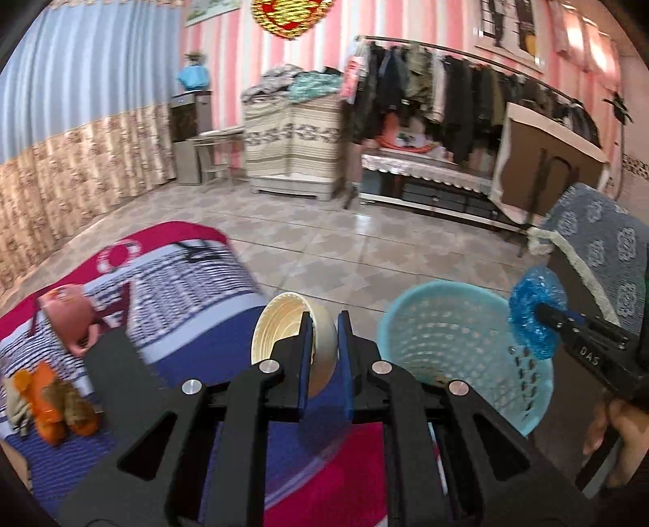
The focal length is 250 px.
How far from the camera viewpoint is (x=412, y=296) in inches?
12.46

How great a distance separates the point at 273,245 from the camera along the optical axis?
1367 millimetres

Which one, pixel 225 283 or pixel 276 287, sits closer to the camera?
pixel 225 283

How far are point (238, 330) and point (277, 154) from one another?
179.0 centimetres

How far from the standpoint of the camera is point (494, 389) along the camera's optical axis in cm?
29.6

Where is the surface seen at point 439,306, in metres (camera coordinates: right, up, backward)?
(0.173, -0.074, -0.347)

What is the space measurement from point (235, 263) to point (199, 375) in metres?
0.199

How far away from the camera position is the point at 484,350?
33.4 cm

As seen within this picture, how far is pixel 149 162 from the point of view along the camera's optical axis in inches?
81.11

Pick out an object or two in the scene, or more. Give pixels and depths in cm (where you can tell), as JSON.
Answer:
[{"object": "cream paper bowl", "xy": [284, 333]}, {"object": "light blue mesh trash basket", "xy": [454, 324]}, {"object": "orange toy", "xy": [49, 401]}, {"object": "bag", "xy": [529, 294], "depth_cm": 18.5}]

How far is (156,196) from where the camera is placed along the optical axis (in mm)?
2111

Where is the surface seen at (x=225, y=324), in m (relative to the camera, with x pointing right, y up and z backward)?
(-0.106, -0.072, -0.247)

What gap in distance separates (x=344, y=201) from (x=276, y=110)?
0.888m

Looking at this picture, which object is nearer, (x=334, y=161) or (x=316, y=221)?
(x=316, y=221)

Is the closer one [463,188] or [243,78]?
[463,188]

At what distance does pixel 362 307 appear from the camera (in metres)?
0.994

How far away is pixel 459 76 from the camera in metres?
1.156

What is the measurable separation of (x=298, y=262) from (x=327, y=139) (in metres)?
0.992
